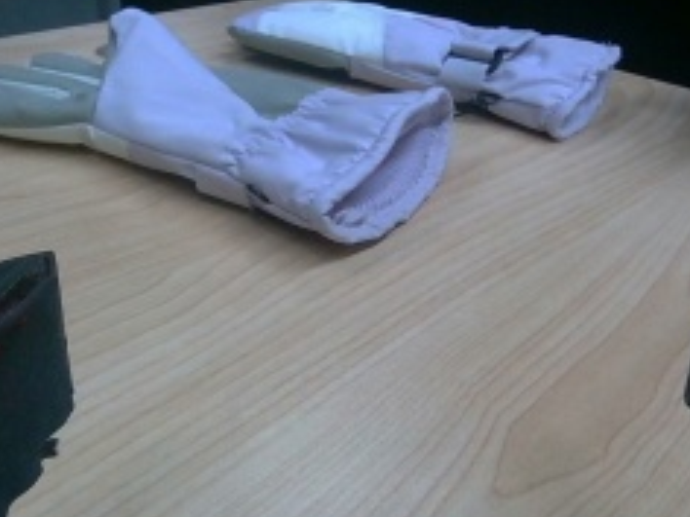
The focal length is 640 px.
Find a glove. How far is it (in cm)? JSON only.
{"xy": [510, 71], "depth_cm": 34.8}
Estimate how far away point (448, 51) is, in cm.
36.5
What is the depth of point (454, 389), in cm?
18.4
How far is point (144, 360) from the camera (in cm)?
18.9
